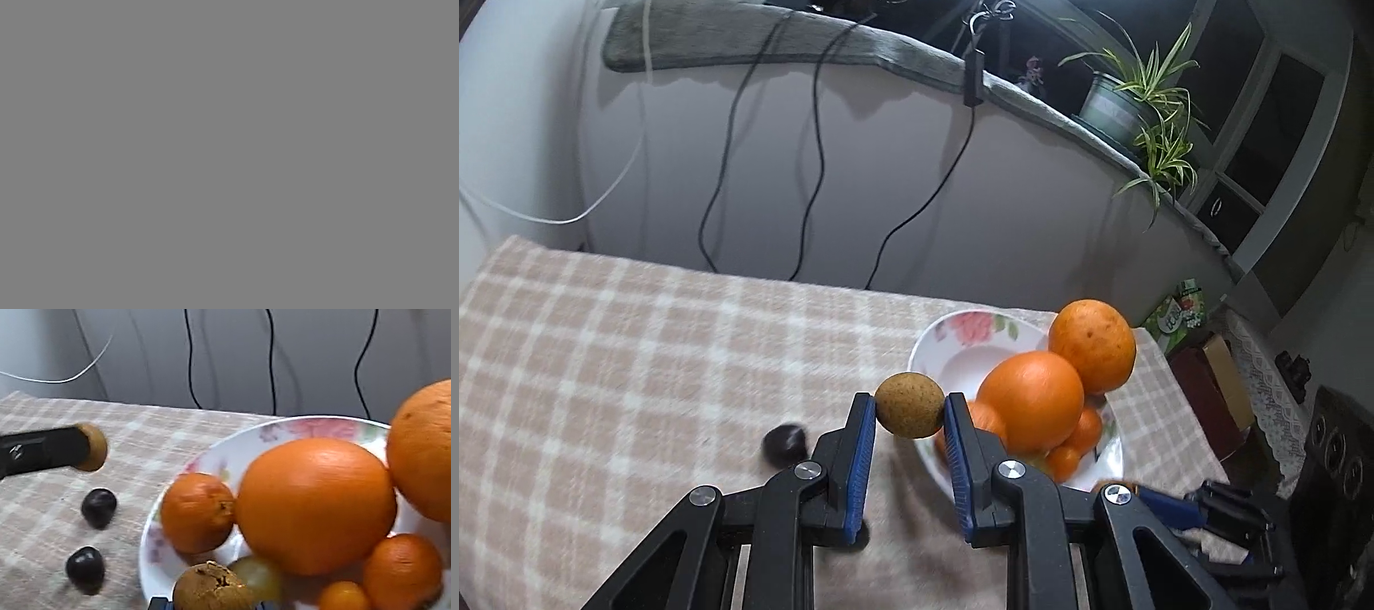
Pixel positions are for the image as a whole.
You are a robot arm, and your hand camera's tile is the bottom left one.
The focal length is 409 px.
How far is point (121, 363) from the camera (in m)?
0.599
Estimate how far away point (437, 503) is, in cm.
14.8
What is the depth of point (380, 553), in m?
0.159
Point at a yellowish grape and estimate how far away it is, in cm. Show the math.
Position in the image: (262, 578)
Endpoints: (241, 557), (280, 600)
Span in pixels = sqrt((280 - 241)^2 + (600 - 557)^2) = 58 px
Physical span ≈ 2.5 cm
Depth = focal length * physical span / span in pixels = 409 * 2.5 / 58 = 17.6 cm
